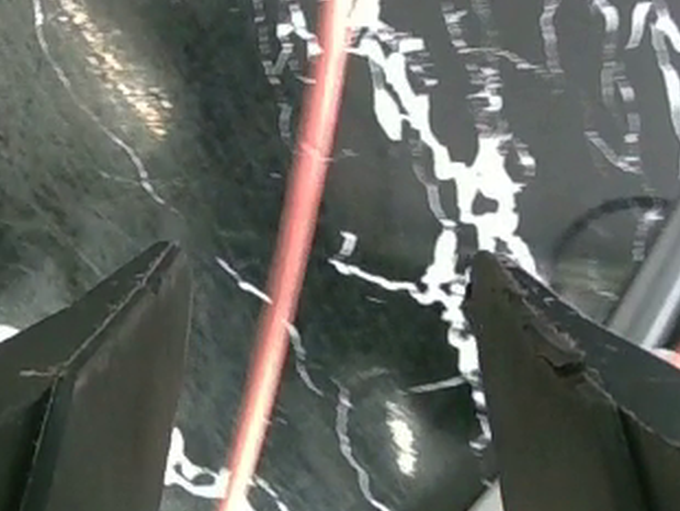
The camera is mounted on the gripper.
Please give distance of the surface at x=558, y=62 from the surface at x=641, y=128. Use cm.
6.8 centimetres
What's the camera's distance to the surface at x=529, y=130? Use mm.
301 millimetres
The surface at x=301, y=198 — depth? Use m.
0.233 metres
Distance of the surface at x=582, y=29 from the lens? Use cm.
31.6 centimetres
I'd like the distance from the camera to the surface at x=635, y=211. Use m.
0.359 metres
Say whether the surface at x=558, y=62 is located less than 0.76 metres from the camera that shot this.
yes
